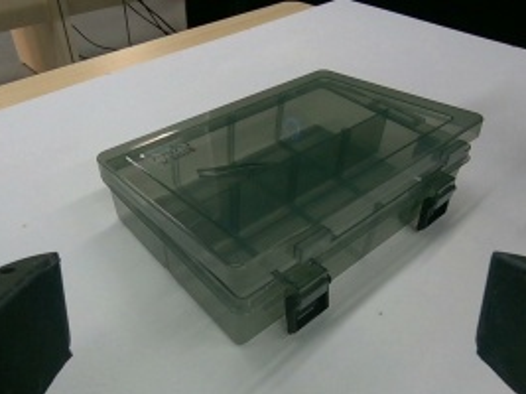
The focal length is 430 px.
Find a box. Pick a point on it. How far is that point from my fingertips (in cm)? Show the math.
Where the fingertips would meet: at (277, 260), depth ~ 11.2 cm
Box: at (284, 186), depth ~ 27.6 cm
Ahead = object depth - fingertip depth = 27.6 - 11.2 = 16.4 cm
Right of the fingertips ~ 2.0 cm
Down from the fingertips ~ -3.8 cm
Distance = sqrt(ahead**2 + right**2 + down**2) = sqrt(16.4**2 + 2.0**2 + (-3.8)**2) = 17.0 cm
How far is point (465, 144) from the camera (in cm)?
26.7
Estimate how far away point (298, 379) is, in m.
0.204
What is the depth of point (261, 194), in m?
0.261
